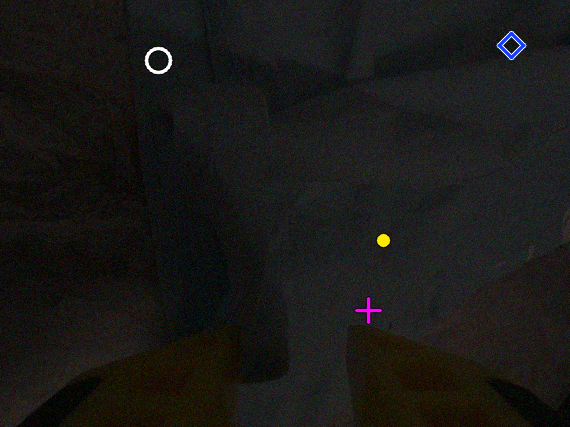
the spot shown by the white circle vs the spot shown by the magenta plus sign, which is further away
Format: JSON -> {"value": "spot shown by the magenta plus sign"}
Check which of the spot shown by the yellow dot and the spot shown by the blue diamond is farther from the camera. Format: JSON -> {"value": "spot shown by the blue diamond"}
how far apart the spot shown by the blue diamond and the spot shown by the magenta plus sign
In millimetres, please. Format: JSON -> {"value_mm": 200}
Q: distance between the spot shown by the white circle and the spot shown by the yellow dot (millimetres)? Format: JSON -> {"value_mm": 112}
